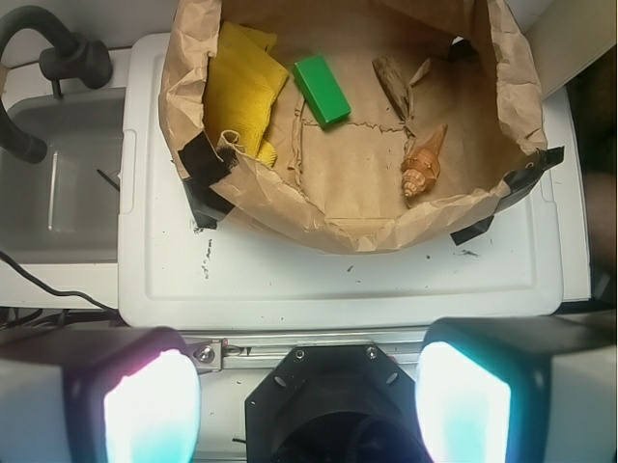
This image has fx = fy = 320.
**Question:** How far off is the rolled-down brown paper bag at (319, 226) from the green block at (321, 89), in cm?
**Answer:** Just about 17 cm.

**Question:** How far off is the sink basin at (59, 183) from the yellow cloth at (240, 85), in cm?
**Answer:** Just about 28 cm.

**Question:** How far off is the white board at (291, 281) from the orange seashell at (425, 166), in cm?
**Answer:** Just about 15 cm.

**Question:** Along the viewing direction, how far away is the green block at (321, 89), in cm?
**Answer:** The green block at (321, 89) sits about 28 cm away.

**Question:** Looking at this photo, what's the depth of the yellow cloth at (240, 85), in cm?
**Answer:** Around 27 cm.

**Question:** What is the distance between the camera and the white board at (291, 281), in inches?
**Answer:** Maybe 11 in.

